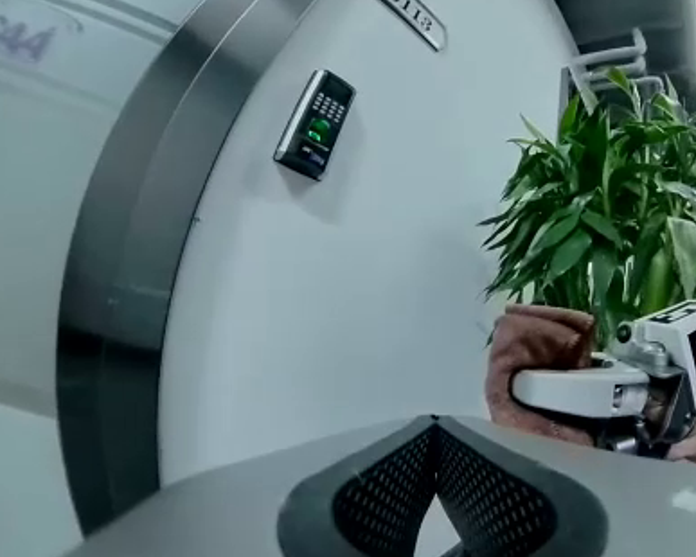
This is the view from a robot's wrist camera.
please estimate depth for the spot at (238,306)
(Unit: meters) 0.433 meters
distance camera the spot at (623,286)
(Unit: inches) 10.8 inches
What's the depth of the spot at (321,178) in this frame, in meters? 0.483 meters
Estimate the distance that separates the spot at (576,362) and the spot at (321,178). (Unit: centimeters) 46.5 centimeters
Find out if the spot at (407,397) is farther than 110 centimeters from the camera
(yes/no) no
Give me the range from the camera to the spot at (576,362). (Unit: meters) 0.141 meters
